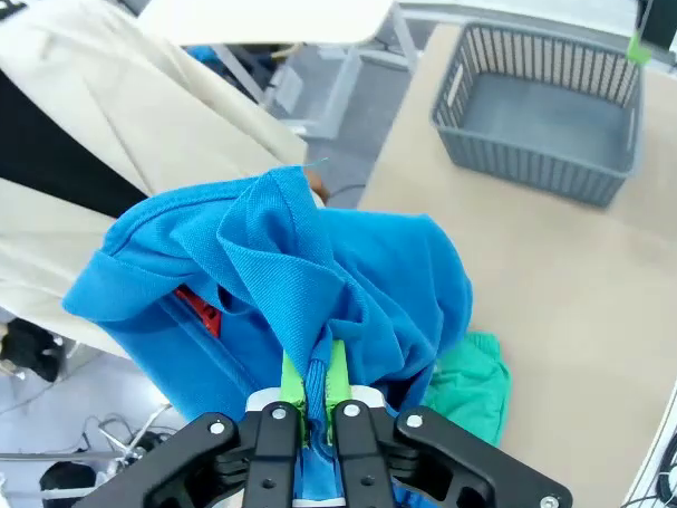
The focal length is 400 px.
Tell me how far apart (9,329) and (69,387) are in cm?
57.0

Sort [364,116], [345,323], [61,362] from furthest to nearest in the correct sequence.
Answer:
[61,362]
[364,116]
[345,323]

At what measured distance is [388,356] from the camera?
0.145 metres

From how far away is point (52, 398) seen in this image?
2.247 metres

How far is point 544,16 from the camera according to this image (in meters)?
1.506

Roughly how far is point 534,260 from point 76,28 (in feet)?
2.356

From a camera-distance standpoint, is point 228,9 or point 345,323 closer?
point 345,323

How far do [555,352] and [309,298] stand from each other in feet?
1.706

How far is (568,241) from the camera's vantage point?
21.31 inches

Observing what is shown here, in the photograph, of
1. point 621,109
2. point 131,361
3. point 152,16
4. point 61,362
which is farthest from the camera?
point 61,362

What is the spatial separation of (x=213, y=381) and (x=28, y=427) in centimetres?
346.0

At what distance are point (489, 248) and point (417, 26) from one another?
1.798 metres

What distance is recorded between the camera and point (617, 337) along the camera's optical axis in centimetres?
47.7

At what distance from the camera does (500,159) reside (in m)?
0.541

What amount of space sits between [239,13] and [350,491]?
3.544 feet

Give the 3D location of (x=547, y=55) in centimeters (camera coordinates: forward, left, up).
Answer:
(53.5, -33.5, 31.8)

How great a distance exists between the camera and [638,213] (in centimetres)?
50.3

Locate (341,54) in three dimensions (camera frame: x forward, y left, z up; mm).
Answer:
(1847, -20, 991)

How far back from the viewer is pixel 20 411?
2403 mm

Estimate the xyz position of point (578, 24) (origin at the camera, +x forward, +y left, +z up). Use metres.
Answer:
(1.439, -1.123, 1.074)

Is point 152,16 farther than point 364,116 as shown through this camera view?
No

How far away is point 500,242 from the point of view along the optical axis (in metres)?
0.583

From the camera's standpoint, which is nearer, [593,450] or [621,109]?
[593,450]
